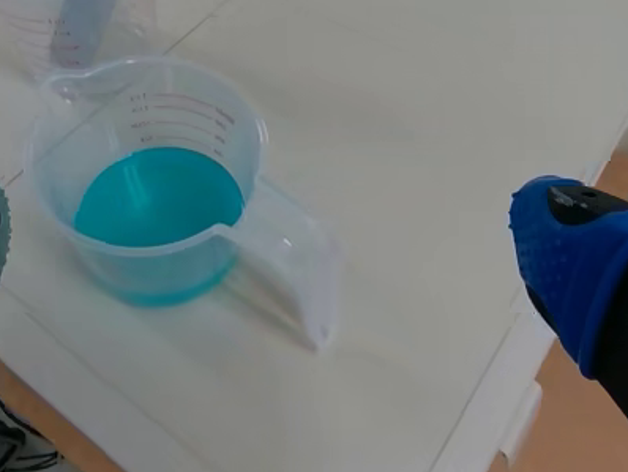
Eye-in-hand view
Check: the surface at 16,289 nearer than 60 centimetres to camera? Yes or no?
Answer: yes
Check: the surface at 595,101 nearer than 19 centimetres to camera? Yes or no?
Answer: no
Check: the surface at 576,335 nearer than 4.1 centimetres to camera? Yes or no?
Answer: no
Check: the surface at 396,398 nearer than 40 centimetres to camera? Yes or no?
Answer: yes
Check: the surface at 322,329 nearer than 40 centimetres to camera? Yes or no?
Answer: yes
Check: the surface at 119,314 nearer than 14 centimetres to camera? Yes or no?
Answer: no
